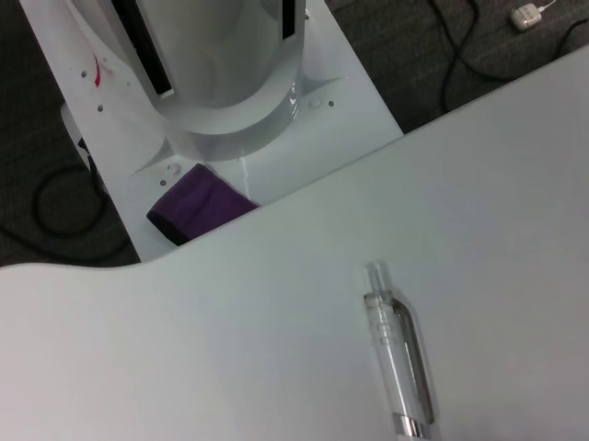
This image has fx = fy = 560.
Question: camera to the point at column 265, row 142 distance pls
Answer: Around 75.7cm.

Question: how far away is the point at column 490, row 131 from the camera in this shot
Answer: Around 23.3cm.

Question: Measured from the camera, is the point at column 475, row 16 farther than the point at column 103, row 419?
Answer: Yes.

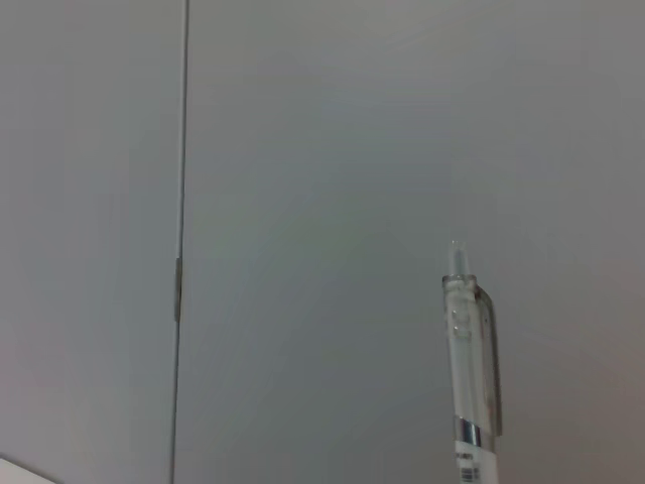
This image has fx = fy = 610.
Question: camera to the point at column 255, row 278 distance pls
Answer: Around 42.0cm.

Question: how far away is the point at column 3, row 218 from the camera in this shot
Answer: Around 57.2cm.

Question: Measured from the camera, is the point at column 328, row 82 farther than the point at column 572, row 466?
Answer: Yes.

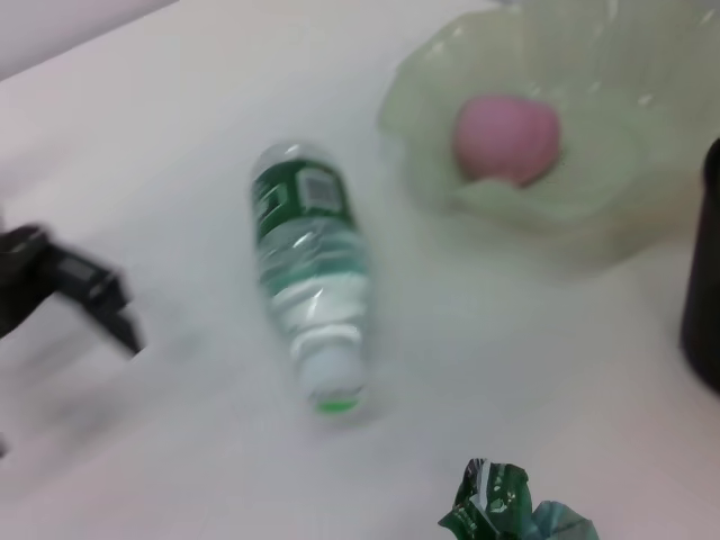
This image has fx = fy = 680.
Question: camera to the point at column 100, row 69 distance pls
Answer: Around 67.4cm.

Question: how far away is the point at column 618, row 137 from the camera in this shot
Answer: Around 42.9cm.

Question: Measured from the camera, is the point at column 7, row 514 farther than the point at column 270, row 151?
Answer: No.

